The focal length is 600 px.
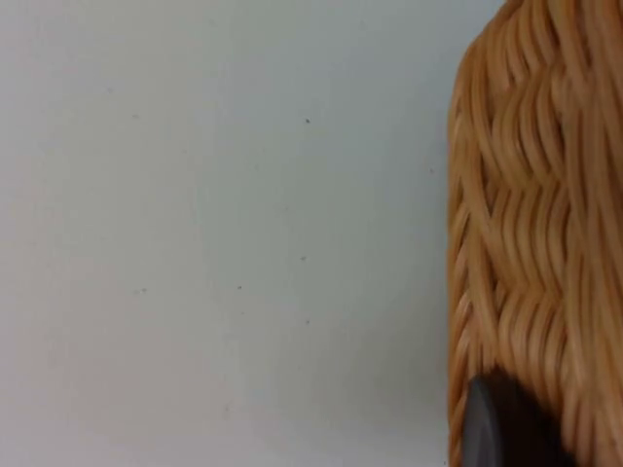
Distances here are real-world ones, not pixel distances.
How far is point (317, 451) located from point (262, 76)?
138 millimetres

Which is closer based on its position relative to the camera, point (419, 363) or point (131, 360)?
point (131, 360)

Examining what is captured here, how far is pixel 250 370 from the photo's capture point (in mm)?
208

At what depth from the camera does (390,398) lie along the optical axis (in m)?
0.239

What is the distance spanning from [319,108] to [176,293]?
8.7 cm

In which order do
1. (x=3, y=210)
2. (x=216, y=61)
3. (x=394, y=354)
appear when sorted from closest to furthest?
(x=3, y=210), (x=216, y=61), (x=394, y=354)

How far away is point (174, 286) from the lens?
194 millimetres

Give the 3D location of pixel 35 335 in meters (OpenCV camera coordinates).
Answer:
(-0.080, 0.026, 0.173)

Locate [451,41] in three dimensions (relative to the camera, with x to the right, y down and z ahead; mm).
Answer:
(57, -85, 252)

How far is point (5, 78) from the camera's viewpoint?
0.562 ft

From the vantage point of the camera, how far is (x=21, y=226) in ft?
0.564

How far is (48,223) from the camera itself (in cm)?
17.6

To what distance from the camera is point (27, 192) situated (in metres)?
0.173

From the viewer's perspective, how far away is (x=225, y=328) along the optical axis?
0.203m

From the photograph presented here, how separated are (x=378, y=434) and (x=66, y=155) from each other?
152mm

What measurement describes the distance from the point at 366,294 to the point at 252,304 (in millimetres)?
49

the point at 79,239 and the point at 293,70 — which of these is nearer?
the point at 79,239

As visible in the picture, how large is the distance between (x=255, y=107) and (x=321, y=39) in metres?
0.039

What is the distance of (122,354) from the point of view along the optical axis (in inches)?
7.29

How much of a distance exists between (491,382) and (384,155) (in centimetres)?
14.0

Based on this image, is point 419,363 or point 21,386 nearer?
point 21,386

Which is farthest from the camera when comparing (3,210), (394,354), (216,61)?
(394,354)

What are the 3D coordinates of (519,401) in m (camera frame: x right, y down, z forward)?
(0.035, 0.027, 0.103)
